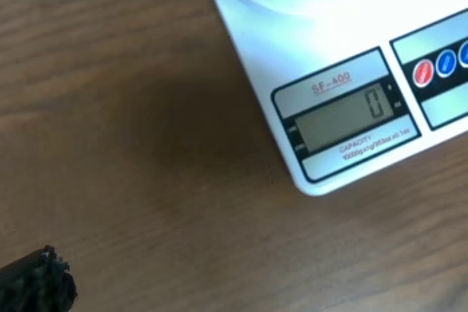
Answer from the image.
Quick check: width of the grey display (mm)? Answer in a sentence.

My estimate is 19 millimeters.

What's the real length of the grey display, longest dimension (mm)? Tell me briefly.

close to 51 millimeters

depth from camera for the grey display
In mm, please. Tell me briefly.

Roughly 238 millimeters from the viewpoint.

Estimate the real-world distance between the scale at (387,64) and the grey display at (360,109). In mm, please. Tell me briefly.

Somewhere around 29 millimeters.

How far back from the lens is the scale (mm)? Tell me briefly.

About 241 millimeters.

